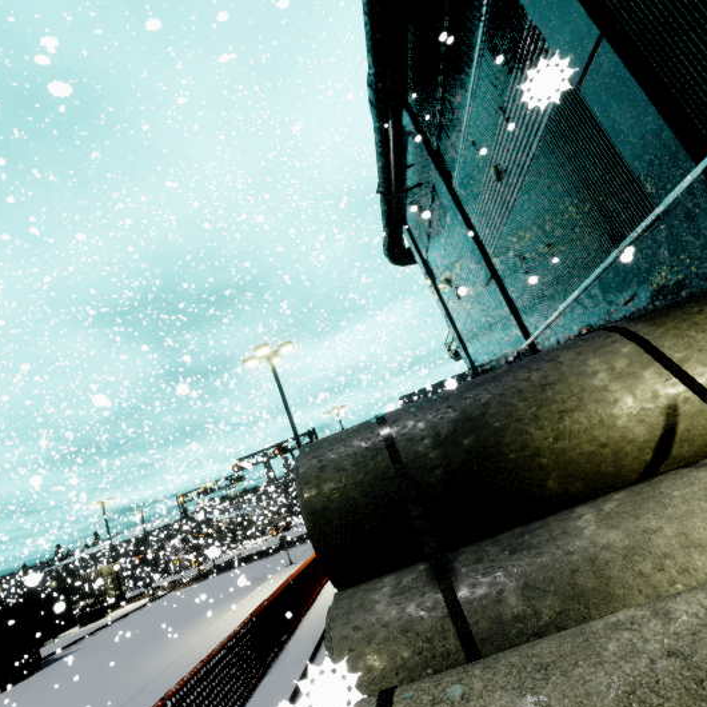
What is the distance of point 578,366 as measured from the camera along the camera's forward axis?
514 centimetres

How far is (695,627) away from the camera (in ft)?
6.48

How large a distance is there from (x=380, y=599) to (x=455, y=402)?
94.4 inches

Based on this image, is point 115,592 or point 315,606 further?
point 115,592

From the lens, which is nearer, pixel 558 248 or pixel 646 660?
pixel 646 660

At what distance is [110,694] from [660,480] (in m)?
15.4

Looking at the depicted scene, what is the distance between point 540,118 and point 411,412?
715 cm

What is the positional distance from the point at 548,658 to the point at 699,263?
638cm

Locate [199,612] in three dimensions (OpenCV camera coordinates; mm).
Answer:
(-7750, 13034, 20367)

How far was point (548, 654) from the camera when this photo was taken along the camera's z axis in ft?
6.92

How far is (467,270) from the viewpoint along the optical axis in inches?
670

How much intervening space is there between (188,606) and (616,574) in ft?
89.5

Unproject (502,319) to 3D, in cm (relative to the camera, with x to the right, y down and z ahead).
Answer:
(519, -114, 1540)

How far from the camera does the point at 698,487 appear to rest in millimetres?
4052

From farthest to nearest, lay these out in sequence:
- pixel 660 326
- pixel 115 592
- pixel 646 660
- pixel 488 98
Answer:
pixel 115 592 > pixel 488 98 > pixel 660 326 > pixel 646 660

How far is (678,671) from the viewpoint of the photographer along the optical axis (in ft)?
6.01

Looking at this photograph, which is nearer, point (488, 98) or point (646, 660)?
point (646, 660)

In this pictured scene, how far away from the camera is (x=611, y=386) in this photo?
488 cm

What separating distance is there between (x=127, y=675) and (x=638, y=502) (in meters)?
16.5

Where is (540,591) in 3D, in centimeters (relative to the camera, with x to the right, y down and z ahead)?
(160, 206, 366)

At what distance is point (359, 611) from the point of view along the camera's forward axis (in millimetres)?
4042

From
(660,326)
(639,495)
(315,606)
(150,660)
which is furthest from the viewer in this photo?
(150,660)

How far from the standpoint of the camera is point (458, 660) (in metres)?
3.46
